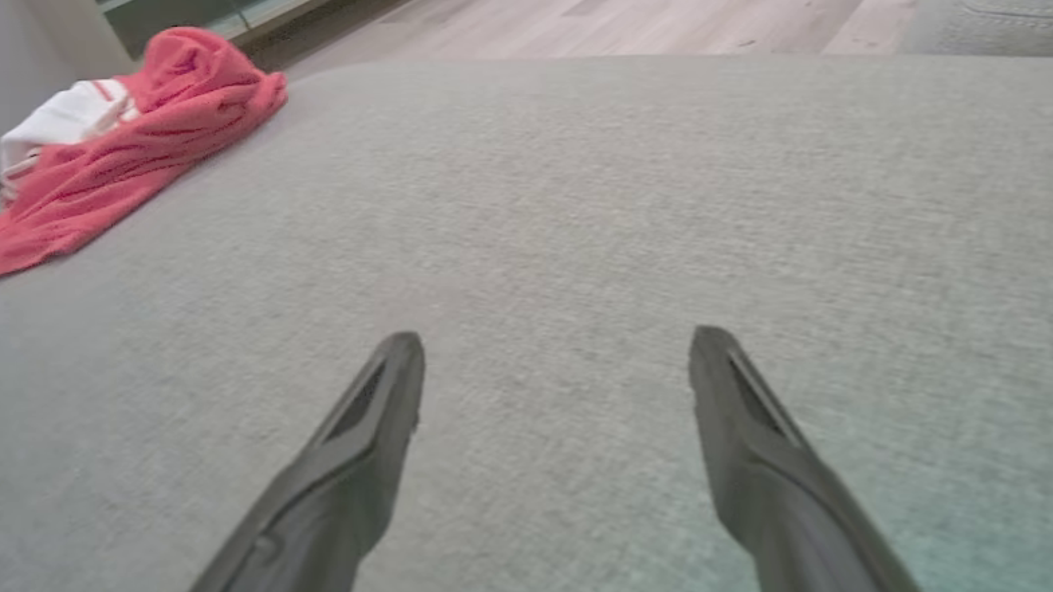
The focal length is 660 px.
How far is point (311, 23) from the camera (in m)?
2.314
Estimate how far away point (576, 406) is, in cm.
15.0
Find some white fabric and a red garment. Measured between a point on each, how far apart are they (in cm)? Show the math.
White fabric: pixel (83, 108), depth: about 39.8 cm
Red garment: pixel (208, 98), depth: about 36.3 cm
Difference across the image: about 9.7 cm
Depth difference = 39.8 - 36.3 = 3.5 cm
Total distance = sqrt(difference across the image^2 + depth difference^2) = sqrt(9.7^2 + 3.5^2) = 10.3 cm
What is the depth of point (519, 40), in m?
1.595
